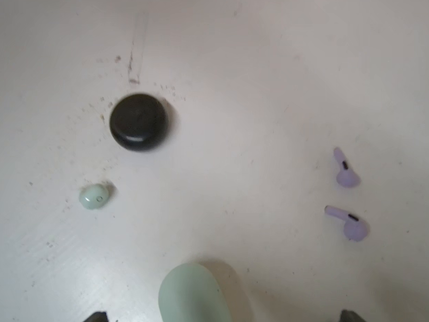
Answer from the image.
Operator: Width across the black case at 139,121, please. Measure in centimetres. Just the number.
Robot: 4.9
